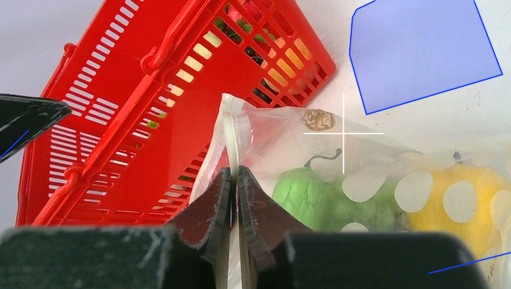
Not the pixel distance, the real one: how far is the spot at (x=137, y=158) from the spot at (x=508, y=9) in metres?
0.423 m
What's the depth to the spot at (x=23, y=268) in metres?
0.030 m
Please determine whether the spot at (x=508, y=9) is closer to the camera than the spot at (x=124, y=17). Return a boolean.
true
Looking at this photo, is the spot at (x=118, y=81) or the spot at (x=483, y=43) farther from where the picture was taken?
the spot at (x=118, y=81)
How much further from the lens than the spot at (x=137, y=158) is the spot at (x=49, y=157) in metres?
0.130 m
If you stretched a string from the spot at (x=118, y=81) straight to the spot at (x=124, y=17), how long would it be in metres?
0.120 m
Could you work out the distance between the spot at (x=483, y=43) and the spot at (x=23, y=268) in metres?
0.421 m
